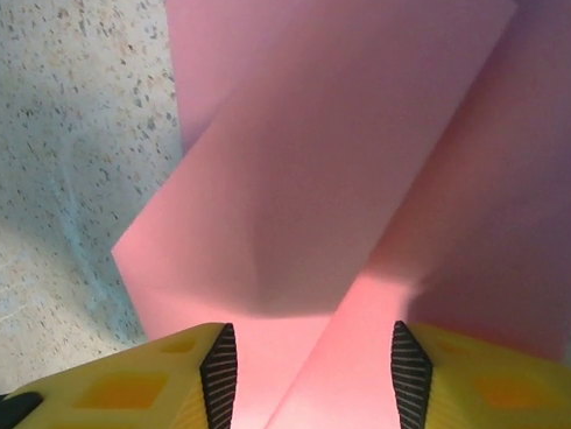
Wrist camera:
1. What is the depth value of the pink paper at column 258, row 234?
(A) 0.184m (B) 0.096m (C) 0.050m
B
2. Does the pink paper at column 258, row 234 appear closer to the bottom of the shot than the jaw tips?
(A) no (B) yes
A
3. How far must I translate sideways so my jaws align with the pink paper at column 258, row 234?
left 0.012m
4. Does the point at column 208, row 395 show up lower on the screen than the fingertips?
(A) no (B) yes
B
